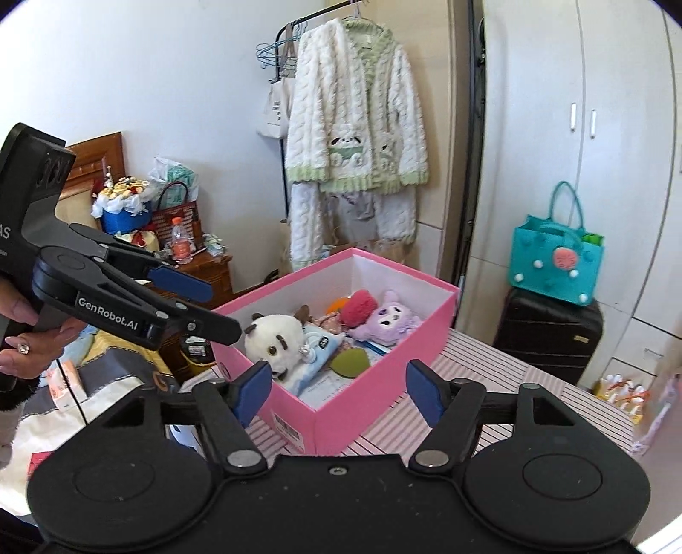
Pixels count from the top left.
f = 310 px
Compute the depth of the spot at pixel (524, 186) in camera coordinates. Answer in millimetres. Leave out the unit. 900
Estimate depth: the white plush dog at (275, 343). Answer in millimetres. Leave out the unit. 368
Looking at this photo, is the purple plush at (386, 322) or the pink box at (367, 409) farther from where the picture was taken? purple plush
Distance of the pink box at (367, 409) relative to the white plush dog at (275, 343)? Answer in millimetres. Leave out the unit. 131
